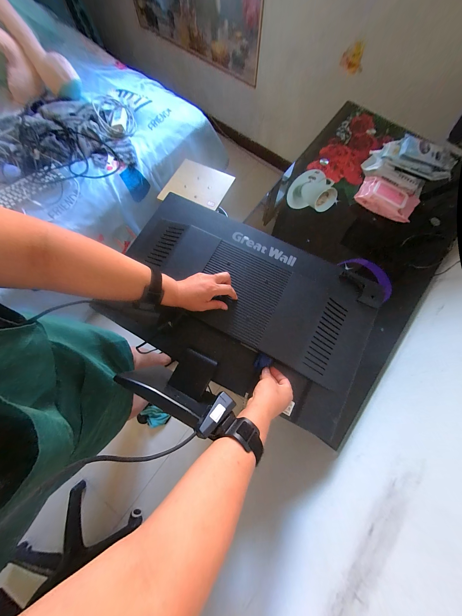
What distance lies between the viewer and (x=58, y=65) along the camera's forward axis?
0.885 metres

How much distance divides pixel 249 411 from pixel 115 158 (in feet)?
3.949

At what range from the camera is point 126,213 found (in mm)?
990

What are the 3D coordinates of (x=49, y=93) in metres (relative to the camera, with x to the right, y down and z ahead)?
(-0.879, -1.040, 0.969)

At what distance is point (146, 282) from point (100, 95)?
1.300 meters

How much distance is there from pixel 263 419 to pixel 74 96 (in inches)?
62.60

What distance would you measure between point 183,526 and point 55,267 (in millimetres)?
333

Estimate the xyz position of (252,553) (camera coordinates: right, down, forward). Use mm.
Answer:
(52, 598, 486)

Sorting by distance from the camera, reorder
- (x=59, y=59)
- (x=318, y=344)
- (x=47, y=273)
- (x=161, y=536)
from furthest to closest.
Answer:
(x=59, y=59)
(x=318, y=344)
(x=47, y=273)
(x=161, y=536)

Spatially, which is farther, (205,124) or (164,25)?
(164,25)

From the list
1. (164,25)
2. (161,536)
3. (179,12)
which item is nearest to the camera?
(161,536)

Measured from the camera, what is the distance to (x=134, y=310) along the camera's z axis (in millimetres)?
384

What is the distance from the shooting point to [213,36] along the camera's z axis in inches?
44.61

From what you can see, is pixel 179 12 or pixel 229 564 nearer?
pixel 229 564

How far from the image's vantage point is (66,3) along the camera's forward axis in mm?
1393

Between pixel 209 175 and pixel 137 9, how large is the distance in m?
1.607

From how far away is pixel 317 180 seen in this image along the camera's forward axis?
2.057 feet

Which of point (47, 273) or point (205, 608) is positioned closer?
point (47, 273)

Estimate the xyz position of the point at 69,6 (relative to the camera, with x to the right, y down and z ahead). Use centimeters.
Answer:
(-113.0, -210.7, 139.6)

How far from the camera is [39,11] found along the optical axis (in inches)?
40.15

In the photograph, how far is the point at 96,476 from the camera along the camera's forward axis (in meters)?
1.074

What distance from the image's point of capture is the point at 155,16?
1.332 metres

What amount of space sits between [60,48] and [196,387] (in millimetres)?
1974
